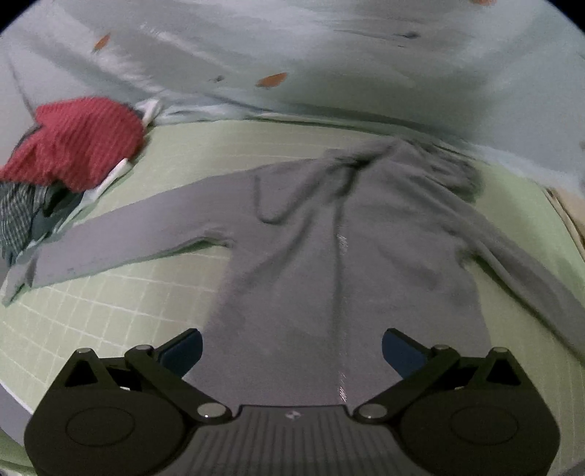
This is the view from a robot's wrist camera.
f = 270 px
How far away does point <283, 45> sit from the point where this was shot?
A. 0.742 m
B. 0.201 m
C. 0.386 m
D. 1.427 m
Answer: C.
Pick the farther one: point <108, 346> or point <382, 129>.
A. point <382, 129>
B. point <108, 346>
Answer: A.
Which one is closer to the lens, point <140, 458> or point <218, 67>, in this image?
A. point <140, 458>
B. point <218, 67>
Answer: A.
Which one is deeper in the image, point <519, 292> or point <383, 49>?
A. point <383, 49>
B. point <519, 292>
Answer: A.
